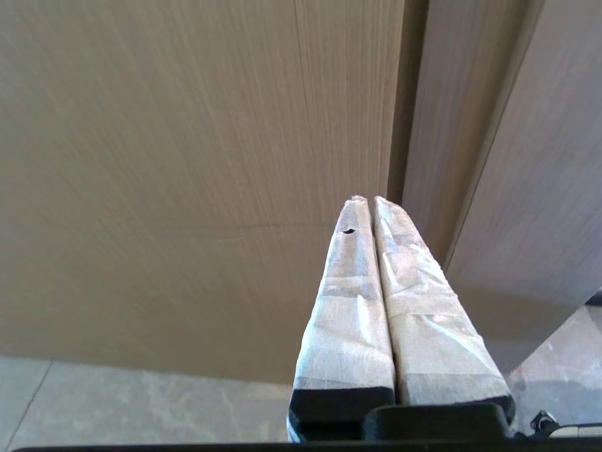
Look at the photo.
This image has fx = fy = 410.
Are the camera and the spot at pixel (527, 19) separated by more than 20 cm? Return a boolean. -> True
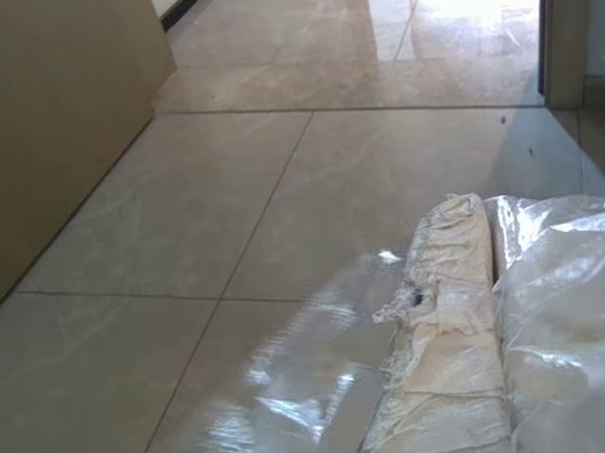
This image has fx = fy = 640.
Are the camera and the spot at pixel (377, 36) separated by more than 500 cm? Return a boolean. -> False
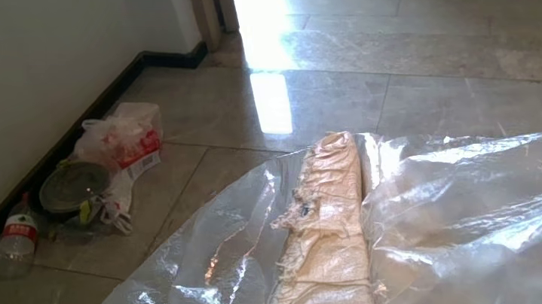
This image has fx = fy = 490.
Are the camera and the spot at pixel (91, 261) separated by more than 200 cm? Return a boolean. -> False
